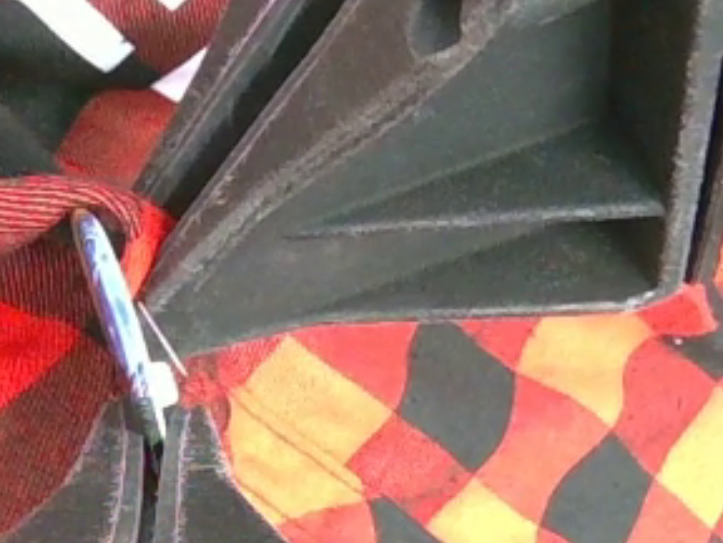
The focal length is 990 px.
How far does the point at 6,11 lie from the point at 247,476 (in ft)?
0.407

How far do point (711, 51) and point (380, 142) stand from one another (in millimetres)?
38

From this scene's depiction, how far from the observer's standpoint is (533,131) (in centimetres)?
12.9

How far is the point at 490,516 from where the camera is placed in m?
0.297

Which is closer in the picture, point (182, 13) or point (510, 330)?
point (182, 13)

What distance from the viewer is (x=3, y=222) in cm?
13.1

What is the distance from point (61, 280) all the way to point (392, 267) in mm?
53

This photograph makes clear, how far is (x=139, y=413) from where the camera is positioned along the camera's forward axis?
130mm

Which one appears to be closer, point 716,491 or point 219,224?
point 219,224

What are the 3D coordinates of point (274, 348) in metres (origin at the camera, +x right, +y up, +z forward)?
(-0.022, -0.019, 0.247)

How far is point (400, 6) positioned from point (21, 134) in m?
0.077

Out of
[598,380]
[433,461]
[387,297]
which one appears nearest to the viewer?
[387,297]

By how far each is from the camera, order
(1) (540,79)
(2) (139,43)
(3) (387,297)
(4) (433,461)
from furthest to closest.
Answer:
(4) (433,461) > (2) (139,43) > (3) (387,297) > (1) (540,79)

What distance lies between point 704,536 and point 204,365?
0.701ft

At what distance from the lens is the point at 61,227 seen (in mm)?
144

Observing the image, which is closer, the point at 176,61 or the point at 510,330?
the point at 176,61

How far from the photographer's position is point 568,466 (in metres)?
0.315

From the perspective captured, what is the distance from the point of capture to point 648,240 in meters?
0.136

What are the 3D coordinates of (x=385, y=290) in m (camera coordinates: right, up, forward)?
(0.003, -0.003, 0.149)

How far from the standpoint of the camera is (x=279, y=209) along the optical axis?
127mm

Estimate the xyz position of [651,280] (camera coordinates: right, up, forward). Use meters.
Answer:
(0.038, -0.001, 0.140)

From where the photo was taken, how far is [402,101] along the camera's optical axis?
0.348 ft
